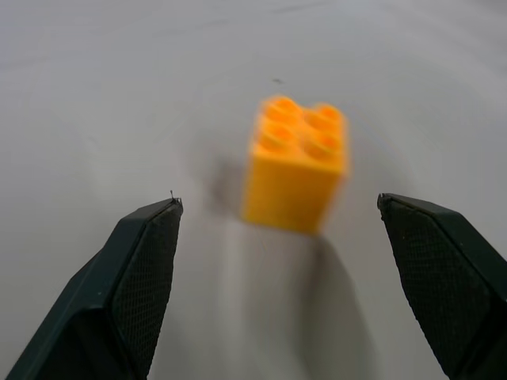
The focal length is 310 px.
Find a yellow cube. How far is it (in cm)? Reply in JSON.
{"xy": [298, 152], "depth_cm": 11.0}
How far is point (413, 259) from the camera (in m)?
0.081
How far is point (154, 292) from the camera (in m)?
0.073
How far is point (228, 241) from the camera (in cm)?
12.5
